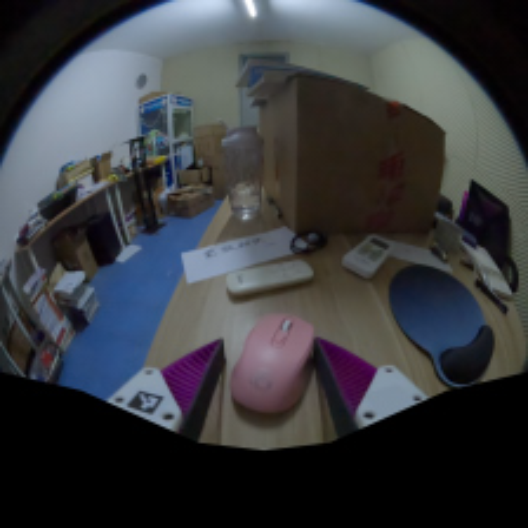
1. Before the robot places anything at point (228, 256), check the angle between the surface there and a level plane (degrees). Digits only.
1
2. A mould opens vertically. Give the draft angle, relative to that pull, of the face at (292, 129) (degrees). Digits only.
1
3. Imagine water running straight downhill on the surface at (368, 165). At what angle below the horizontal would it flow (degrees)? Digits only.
89
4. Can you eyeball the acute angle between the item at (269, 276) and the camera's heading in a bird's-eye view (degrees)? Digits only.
76
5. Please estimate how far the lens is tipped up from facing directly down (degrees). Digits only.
54
